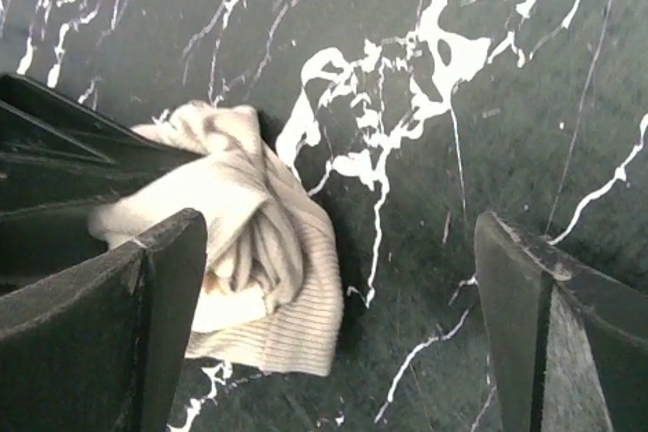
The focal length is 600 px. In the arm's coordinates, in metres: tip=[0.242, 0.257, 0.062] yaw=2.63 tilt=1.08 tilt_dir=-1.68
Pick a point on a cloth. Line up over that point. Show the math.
Cloth: at (268, 310)
Where the gripper would land: (437, 216)
Gap right in the image ≈ -0.046 m
Gap up in the image ≈ -0.030 m
Image right, in the arm's axes = (cos(yaw), sin(yaw)) = (cos(2.63), sin(2.63)) = (-0.872, 0.490)
Image up, in the arm's axes = (-sin(yaw), cos(yaw)) = (-0.490, -0.872)
Move = gap right × image right + gap up × image up = -0.046 × (-0.872, 0.490) + (-0.030) × (-0.490, -0.872) = (0.055, 0.004) m
Goal = tip + move = (0.242, 0.257) + (0.055, 0.004) = (0.297, 0.261) m
Length of the move = √(0.055² + 0.004²) = 0.055 m
Lined up before moving (within 0.02 m)? 0.055 ≥ 0.02, so no
